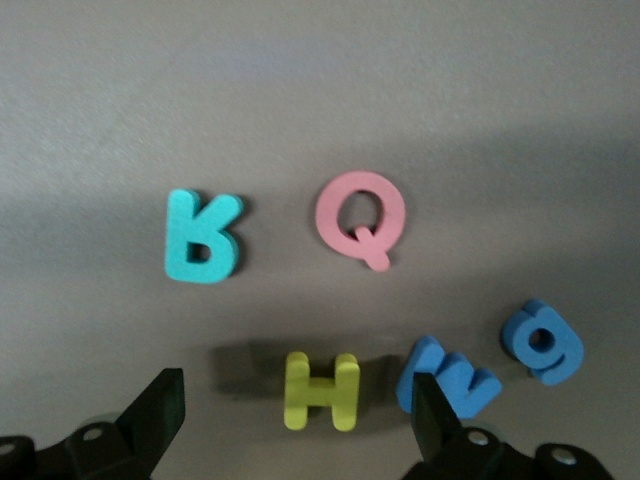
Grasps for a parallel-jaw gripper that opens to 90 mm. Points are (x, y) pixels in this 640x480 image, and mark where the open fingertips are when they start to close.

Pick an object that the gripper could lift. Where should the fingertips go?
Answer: [[305, 260], [414, 165]]

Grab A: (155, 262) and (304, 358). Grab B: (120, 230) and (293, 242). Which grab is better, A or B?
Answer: B

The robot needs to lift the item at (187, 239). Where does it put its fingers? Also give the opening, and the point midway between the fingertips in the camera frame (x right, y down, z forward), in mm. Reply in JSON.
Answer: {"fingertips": [[141, 228], [269, 242]], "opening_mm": 48, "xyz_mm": [-44, -3, 145]}

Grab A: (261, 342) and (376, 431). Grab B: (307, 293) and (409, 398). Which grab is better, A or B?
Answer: A

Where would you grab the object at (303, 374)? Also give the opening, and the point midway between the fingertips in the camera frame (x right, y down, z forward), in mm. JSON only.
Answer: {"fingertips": [[259, 387], [381, 389]], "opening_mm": 50, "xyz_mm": [-1, 60, 159]}

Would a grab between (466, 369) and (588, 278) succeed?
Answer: No

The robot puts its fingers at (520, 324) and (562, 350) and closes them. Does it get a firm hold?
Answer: No

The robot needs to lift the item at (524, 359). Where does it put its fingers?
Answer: [[482, 296], [593, 380]]

